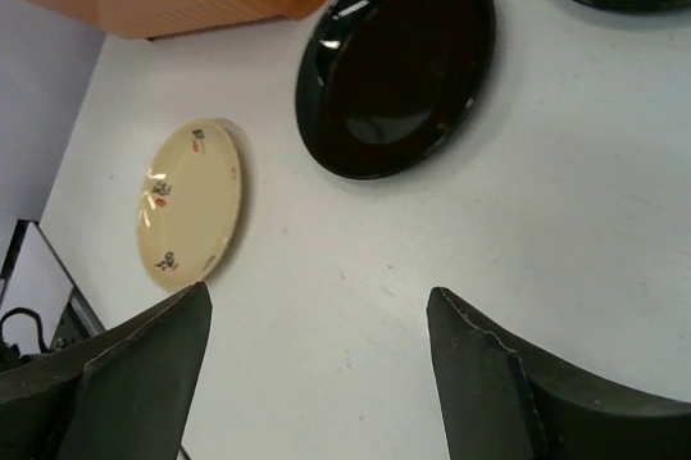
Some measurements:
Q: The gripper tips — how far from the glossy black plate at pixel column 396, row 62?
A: Estimated at 222 millimetres.
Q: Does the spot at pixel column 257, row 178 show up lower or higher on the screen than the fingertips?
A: The spot at pixel column 257, row 178 is higher in the image.
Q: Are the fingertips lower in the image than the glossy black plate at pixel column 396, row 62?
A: Yes.
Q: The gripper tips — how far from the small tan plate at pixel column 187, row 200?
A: Estimated at 341 millimetres.
